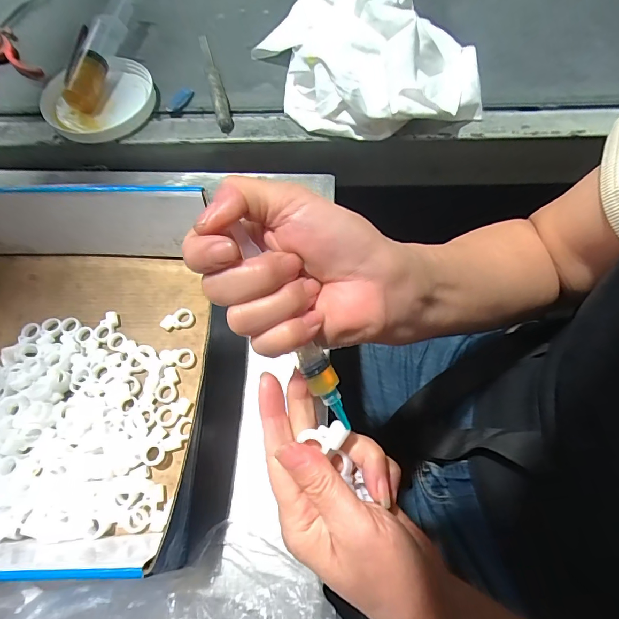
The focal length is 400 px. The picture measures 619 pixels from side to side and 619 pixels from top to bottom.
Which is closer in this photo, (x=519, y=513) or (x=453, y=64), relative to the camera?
(x=519, y=513)

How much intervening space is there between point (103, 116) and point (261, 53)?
0.709 ft

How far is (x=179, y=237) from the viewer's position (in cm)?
39.3

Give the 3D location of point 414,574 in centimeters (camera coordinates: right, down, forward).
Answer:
(4.9, 12.5, 18.7)

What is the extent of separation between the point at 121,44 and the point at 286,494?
0.606 meters

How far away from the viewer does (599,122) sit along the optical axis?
44.5 cm

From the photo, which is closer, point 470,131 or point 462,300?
point 462,300

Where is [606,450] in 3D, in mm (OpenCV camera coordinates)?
(173, 82, 231)

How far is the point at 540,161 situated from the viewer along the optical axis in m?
0.478

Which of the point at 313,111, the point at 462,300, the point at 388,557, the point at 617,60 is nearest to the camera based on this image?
the point at 388,557

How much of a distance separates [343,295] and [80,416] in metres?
0.271

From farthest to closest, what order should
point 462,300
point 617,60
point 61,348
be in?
point 617,60
point 61,348
point 462,300

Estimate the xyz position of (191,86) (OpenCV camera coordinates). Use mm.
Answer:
(-152, -287, 510)

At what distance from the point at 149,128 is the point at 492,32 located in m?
0.461

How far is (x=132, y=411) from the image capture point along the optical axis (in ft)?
1.122

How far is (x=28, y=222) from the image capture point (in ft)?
1.260

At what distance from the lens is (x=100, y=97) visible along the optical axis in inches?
18.71

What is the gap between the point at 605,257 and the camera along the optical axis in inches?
10.75

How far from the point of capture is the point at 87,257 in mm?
420

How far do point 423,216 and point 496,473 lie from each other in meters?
0.330

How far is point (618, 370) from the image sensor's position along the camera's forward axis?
0.717ft

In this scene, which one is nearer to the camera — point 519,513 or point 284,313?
point 284,313

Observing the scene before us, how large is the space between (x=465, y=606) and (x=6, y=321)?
448 millimetres
